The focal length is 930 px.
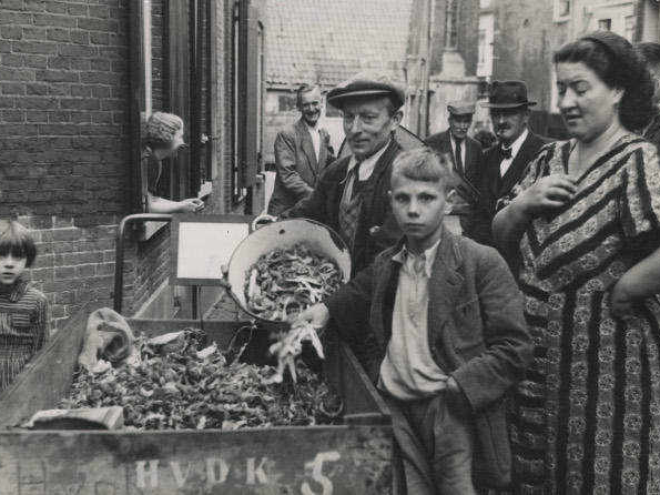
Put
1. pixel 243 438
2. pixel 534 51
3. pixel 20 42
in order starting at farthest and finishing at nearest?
pixel 534 51 → pixel 20 42 → pixel 243 438

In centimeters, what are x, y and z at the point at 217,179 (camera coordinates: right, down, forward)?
(-152, -93, 1263)

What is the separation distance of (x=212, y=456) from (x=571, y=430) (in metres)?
1.48

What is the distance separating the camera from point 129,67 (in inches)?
255

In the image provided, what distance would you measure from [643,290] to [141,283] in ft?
14.8

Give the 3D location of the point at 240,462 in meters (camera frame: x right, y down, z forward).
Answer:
(-0.27, 0.65, 2.82)

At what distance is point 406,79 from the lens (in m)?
36.4

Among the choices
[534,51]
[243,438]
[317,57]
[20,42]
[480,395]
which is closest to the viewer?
[243,438]

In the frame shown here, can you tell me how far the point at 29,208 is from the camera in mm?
6130

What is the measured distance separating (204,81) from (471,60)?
35.0 meters

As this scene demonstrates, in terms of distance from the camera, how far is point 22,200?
20.0 feet

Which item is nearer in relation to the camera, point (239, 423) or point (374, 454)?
point (374, 454)

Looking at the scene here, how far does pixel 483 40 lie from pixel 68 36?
2071 inches

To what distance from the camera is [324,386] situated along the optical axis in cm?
396

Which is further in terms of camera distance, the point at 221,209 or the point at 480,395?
the point at 221,209

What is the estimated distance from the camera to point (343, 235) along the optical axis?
4.59 meters

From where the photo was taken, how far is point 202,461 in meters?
2.80

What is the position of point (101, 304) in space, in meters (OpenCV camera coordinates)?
(-1.17, 0.29, 4.76)

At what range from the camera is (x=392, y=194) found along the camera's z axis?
361 centimetres

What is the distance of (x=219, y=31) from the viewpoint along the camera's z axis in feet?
40.6

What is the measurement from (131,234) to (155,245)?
0.94 m

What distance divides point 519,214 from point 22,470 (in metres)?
2.09

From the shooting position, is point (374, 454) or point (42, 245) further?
point (42, 245)
